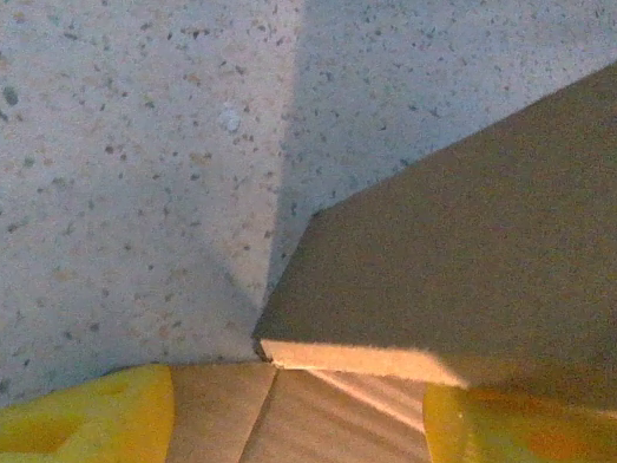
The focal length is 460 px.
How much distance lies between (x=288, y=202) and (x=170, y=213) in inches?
1.57

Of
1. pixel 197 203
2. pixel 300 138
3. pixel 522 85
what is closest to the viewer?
pixel 197 203

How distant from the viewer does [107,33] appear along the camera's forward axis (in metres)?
0.140

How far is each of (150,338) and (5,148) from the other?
66mm

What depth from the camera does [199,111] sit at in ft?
0.489

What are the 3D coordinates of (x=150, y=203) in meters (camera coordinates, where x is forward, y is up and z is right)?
(0.136, 0.008, -0.047)

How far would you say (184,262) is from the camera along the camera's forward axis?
13.7 cm

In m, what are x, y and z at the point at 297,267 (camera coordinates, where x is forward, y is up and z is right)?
(0.141, -0.011, -0.003)

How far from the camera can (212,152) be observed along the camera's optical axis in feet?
0.486

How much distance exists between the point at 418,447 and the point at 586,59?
0.233m

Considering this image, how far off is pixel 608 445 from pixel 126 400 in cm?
7.1

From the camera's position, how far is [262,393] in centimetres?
13.9

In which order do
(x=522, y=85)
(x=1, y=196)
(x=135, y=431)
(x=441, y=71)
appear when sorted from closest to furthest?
(x=135, y=431)
(x=1, y=196)
(x=441, y=71)
(x=522, y=85)

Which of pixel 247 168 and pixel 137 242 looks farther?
pixel 247 168

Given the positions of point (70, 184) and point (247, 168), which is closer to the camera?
point (70, 184)

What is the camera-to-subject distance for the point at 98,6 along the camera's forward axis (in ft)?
0.462

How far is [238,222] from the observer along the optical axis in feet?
0.482

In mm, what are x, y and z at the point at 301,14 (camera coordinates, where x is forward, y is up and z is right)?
(177, 84, -3)

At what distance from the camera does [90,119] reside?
5.22 inches

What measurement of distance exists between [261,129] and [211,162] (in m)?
0.023

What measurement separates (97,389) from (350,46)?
157 millimetres

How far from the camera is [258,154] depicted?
0.156 meters

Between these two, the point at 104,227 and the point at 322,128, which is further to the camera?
the point at 322,128
